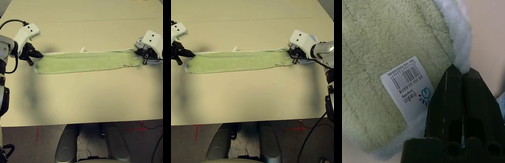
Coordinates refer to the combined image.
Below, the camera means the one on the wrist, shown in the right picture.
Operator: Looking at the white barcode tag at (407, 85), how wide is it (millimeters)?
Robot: It's about 26 mm across.
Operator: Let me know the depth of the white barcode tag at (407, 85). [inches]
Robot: Approximately 4.9 in.
